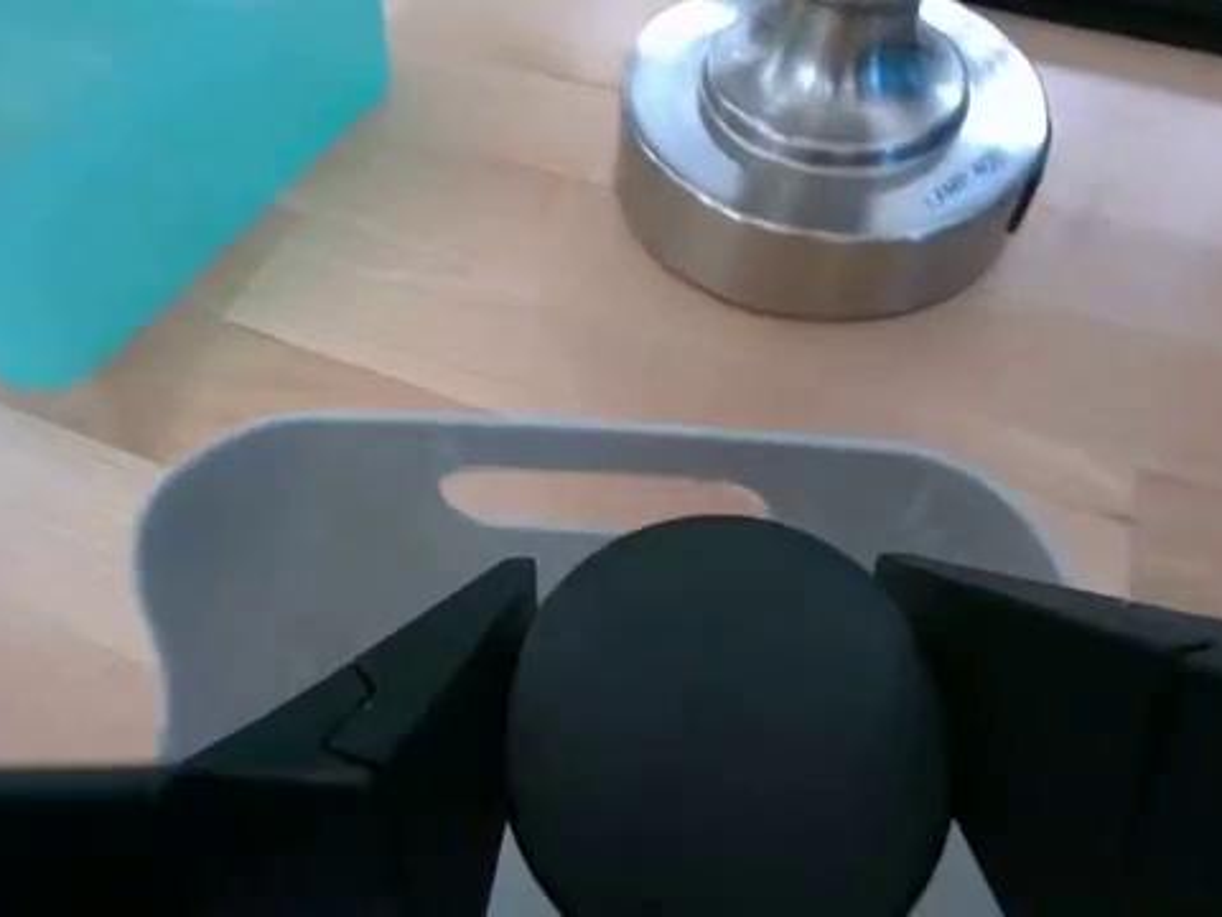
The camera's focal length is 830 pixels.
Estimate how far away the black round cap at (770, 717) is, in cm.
8.1
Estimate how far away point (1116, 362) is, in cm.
23.5
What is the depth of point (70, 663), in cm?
19.4
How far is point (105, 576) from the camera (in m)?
0.205
